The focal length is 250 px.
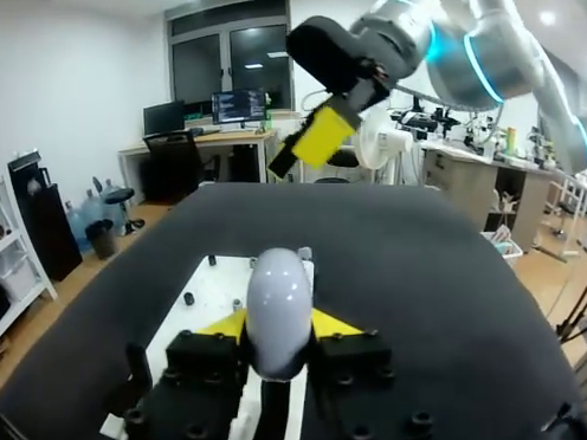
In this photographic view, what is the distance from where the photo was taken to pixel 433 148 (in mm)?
1367

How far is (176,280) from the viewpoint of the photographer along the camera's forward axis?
0.31 m

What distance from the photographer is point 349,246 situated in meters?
0.38

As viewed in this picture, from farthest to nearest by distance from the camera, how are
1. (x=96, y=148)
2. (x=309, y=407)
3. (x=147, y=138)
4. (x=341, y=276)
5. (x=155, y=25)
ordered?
(x=155, y=25) → (x=96, y=148) → (x=147, y=138) → (x=341, y=276) → (x=309, y=407)

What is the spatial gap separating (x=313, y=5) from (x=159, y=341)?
10.326 ft

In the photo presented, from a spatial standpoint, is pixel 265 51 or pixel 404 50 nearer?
pixel 404 50

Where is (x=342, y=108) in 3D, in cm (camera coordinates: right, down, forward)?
(3.4, -7.4, 15.2)

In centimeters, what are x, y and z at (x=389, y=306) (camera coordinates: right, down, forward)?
(11.2, 10.0, 26.0)

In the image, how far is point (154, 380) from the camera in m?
0.16

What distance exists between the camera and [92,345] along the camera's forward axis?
0.612ft

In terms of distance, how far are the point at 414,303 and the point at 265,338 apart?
0.796ft

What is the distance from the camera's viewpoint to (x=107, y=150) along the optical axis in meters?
2.00

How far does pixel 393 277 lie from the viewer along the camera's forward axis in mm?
307

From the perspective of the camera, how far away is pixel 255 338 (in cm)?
8.4

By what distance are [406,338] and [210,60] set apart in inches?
131.33

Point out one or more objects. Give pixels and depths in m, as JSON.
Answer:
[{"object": "case", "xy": [279, 310], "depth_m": 0.079}]

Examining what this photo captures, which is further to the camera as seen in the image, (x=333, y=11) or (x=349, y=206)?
(x=333, y=11)

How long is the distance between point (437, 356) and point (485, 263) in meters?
0.22
